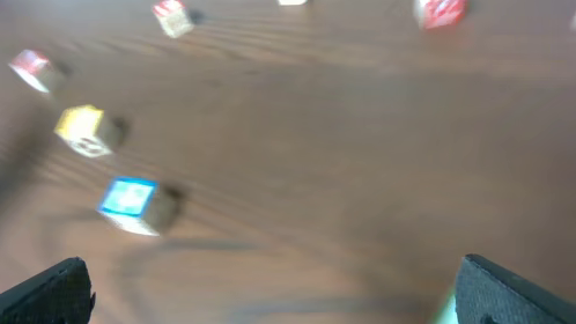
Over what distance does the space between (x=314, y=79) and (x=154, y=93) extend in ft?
0.551

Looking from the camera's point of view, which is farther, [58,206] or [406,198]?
[58,206]

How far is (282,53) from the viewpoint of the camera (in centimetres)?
36.5

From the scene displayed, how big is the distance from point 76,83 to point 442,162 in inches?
15.99

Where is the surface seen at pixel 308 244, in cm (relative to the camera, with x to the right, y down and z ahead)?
(1.2, 5.2, 24.2)

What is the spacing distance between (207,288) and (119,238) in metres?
0.089

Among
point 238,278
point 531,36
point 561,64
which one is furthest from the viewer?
point 531,36

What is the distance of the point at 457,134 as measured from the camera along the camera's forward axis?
264 mm

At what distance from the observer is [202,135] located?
0.325 metres

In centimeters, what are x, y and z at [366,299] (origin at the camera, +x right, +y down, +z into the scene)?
(4.3, 7.7, 21.5)

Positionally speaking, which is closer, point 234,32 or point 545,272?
point 545,272

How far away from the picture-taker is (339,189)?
0.261 m

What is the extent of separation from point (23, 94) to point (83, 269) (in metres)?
0.466

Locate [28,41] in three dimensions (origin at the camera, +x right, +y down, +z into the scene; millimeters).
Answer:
(-396, -184, 540)

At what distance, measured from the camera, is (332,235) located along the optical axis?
0.242 meters

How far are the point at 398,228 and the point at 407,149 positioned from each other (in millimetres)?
61

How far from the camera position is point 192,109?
1.147 feet

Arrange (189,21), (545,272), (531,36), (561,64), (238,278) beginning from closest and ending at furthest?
(545,272) → (238,278) → (561,64) → (531,36) → (189,21)

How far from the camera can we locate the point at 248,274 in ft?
0.786

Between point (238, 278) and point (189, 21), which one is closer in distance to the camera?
point (238, 278)

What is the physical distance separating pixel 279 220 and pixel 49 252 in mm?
189

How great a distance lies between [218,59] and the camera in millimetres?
386

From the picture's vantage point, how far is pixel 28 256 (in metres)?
0.293
